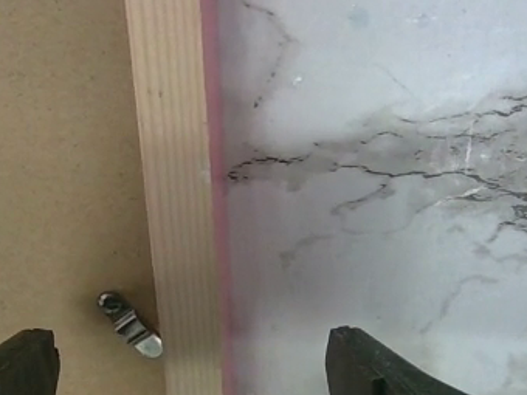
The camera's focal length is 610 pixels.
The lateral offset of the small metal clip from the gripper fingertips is 0.017 metres left.
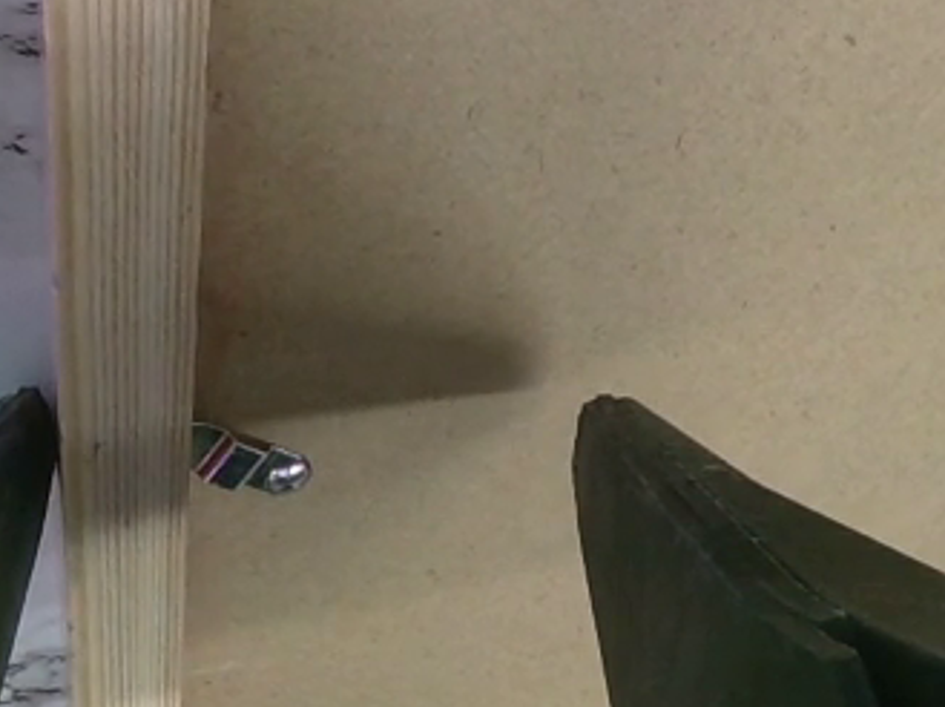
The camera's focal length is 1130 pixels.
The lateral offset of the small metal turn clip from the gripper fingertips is 0.013 metres left.
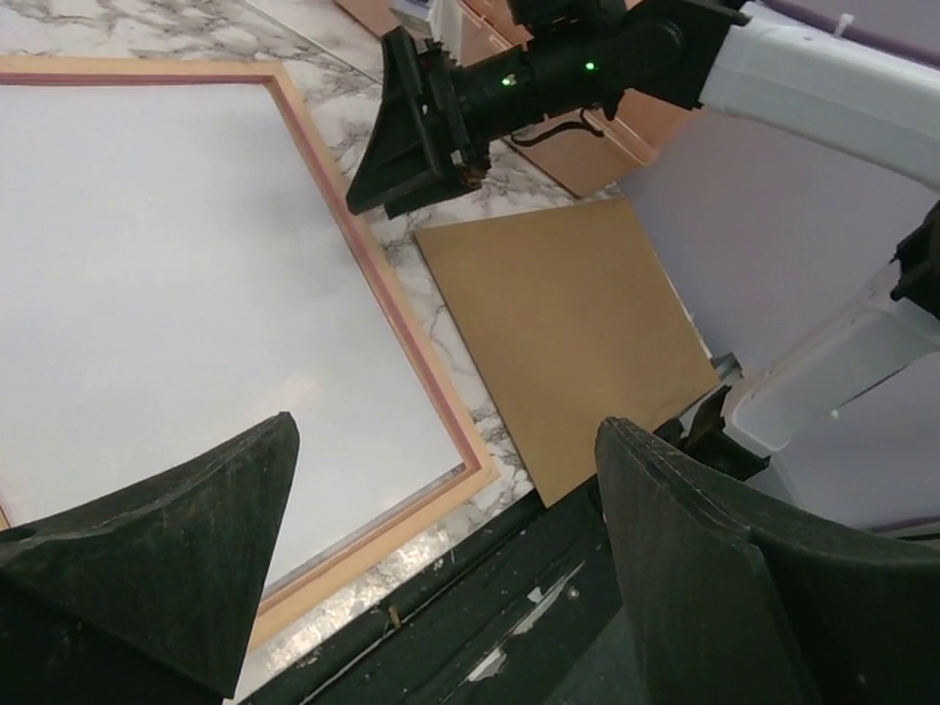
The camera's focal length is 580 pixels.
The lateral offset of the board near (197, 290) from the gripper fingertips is 0.204 metres left.
